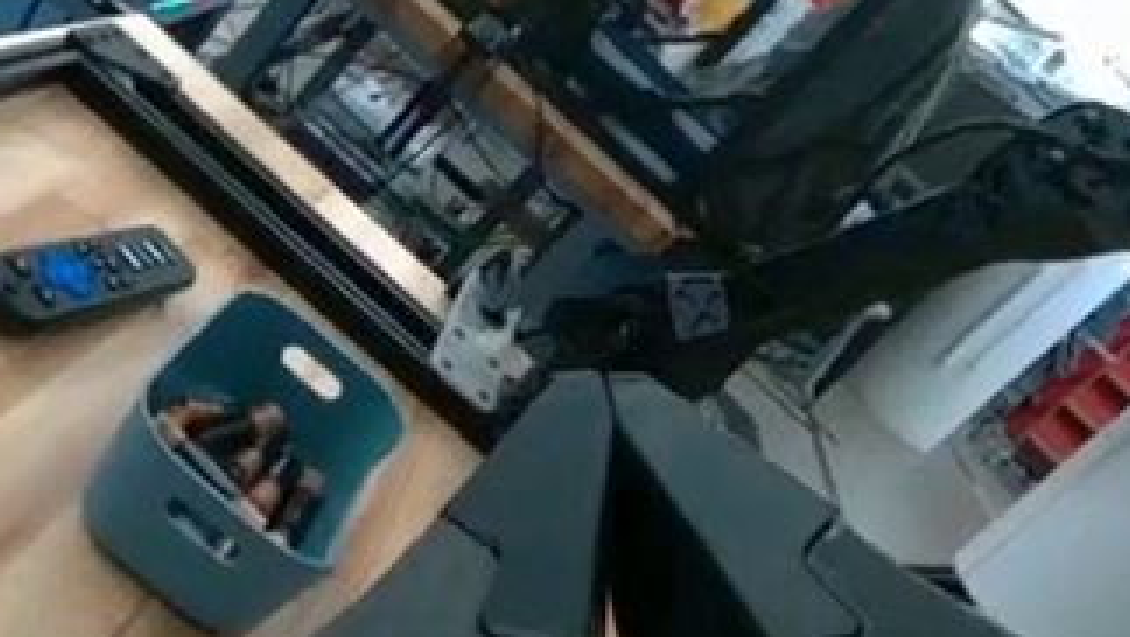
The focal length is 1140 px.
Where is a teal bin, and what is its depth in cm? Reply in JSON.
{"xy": [166, 523], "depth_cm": 41.0}
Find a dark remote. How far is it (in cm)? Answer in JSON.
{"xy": [64, 281], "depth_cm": 50.7}
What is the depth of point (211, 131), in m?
0.754
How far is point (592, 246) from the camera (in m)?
1.812
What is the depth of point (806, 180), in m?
1.805
